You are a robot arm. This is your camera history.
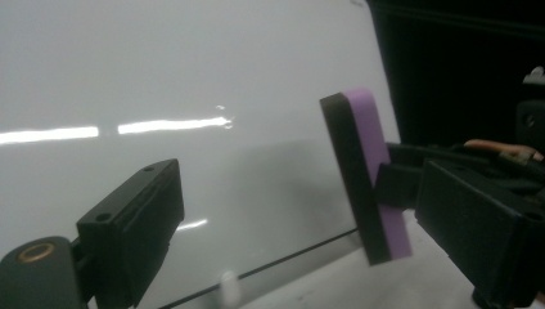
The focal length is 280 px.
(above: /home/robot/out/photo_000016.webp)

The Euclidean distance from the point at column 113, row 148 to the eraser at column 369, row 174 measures 151 millimetres.
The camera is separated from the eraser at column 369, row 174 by 157 millimetres.
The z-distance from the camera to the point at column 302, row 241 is 237 millimetres.
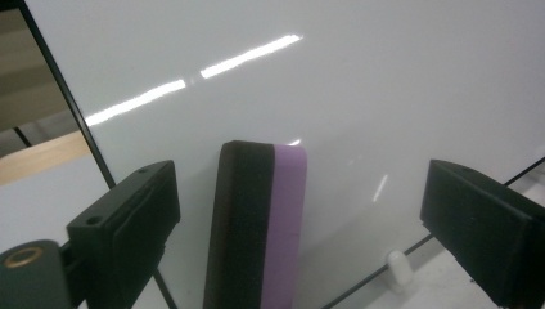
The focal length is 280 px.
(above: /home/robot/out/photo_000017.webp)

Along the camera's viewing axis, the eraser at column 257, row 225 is 96 millimetres out.
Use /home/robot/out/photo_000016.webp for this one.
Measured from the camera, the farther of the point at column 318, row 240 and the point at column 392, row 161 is the point at column 318, row 240.
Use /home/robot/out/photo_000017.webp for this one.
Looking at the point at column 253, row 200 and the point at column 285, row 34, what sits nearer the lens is the point at column 253, row 200.
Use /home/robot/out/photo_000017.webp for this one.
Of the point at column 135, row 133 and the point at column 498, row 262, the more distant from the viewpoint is the point at column 135, row 133.
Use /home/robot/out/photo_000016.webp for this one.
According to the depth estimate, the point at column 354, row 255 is 286 millimetres from the camera.
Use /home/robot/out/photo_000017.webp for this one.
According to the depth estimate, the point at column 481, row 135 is 197 millimetres from the camera.
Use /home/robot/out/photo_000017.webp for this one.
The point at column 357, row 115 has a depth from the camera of 167 millimetres.
